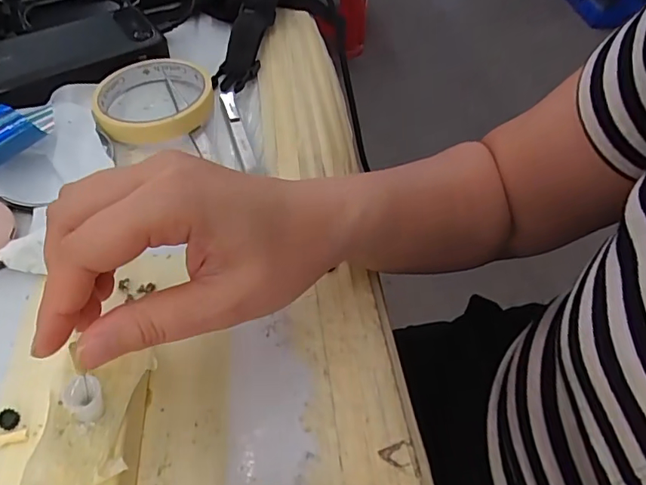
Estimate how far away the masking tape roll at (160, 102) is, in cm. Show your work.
Edge pixels: (91, 102), (214, 102)
Real size ≈ 9.1 cm
Size in the image = 214 - 91 = 123 px
Focal length ≈ 510 px
Depth = focal length × real size / size in the image = 510 × 9.1 / 123 = 37.7 cm
